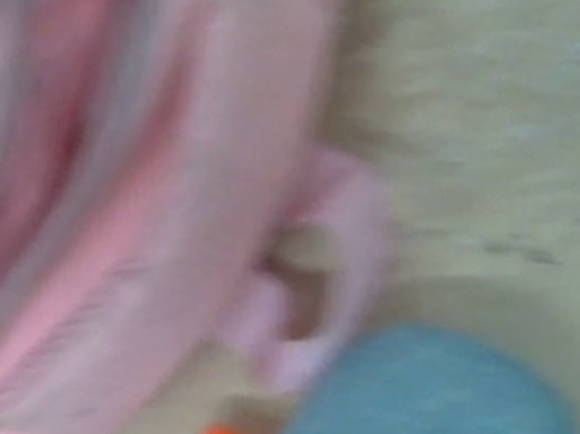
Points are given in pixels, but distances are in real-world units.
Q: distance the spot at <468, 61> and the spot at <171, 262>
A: about 10.1 cm
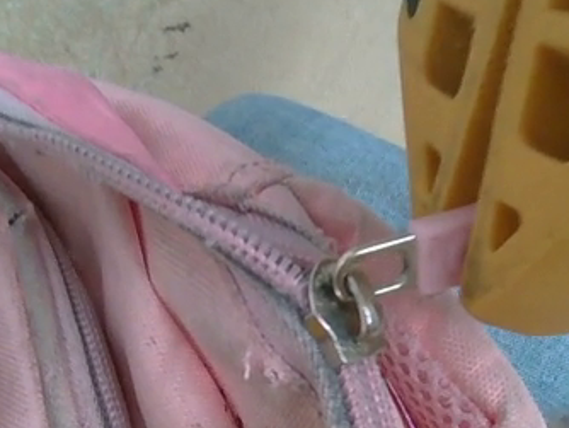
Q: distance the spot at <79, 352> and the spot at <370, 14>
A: about 22.6 cm
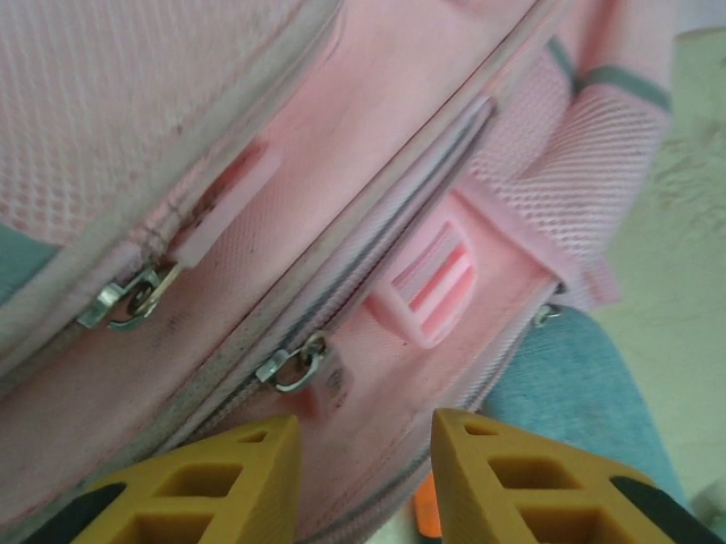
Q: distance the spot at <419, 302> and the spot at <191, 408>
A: about 6.0 cm
